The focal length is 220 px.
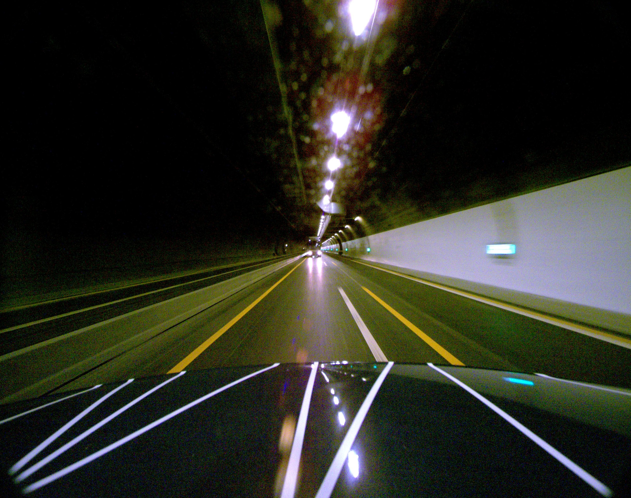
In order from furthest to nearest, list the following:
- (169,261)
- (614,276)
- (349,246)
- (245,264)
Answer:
1. (349,246)
2. (245,264)
3. (169,261)
4. (614,276)

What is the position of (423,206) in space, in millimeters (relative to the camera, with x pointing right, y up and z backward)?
(5827, 2453, -12068)

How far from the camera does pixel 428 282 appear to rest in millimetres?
9545

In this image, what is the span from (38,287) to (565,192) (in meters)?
16.8

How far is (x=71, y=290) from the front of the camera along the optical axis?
29.8 feet

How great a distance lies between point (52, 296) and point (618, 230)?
1698 centimetres

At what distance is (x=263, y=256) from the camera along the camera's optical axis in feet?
137

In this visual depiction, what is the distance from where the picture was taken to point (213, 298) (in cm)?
625

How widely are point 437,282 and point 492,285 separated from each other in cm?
178

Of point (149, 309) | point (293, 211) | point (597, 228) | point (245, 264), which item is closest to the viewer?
point (597, 228)

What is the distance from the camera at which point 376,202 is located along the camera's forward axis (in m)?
17.6

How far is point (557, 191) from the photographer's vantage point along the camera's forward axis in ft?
18.7

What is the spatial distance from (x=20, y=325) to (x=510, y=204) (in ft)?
45.7

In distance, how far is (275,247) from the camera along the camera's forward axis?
55.9 meters

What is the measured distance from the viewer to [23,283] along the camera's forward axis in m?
7.75

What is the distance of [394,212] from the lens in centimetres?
1616

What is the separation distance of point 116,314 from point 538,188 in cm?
1212

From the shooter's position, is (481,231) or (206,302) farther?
(481,231)

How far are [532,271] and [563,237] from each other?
49.3 inches

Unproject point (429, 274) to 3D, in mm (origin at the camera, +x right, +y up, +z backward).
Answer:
(5794, -1208, -11404)

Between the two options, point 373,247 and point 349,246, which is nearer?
point 373,247

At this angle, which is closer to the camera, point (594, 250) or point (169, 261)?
point (594, 250)

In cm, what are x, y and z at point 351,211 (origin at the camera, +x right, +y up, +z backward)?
(409, 467, -2618)
